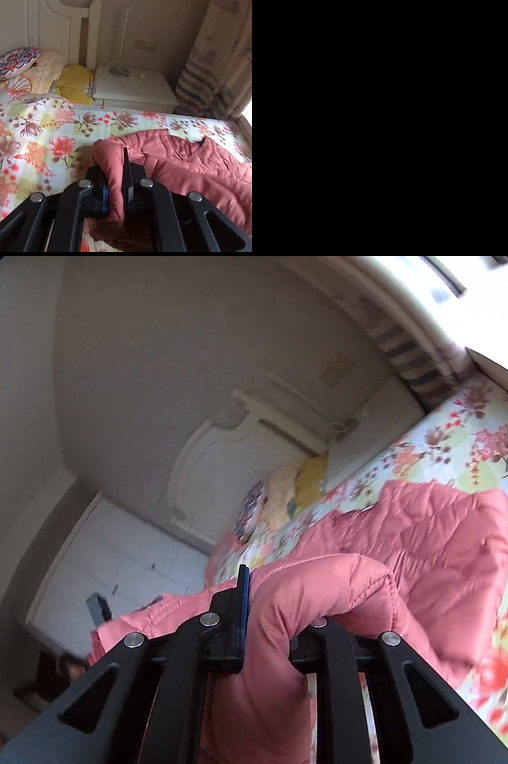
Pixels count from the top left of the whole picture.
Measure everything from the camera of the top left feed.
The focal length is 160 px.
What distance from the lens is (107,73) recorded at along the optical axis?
3.408 ft

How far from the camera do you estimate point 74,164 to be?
389mm

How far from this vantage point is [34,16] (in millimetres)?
731

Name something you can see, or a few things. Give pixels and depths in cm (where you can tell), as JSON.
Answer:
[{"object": "white headboard", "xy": [14, 23], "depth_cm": 72.3}, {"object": "pink quilted jacket", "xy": [206, 171]}, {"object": "white nightstand", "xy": [132, 87], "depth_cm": 97.3}, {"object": "patterned curtain", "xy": [244, 36]}]

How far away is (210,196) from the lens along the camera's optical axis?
0.298 meters

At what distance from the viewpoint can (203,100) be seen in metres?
0.911

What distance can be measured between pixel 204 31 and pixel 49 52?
103.7 centimetres

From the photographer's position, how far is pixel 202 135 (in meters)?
0.555

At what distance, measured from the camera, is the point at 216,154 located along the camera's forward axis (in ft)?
1.524

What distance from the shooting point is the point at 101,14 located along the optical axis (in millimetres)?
840

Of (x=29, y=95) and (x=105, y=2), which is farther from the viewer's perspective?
(x=105, y=2)

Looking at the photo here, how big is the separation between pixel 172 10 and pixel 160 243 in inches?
47.50

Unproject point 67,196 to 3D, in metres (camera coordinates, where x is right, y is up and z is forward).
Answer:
(-0.028, -0.035, 0.068)

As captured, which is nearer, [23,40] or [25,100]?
[25,100]

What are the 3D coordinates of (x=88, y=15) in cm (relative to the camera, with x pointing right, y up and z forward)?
(-23.6, 71.1, 80.8)

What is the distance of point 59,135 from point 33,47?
0.789 metres

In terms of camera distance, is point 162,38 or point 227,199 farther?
point 162,38

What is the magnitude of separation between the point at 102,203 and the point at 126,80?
100.2 cm
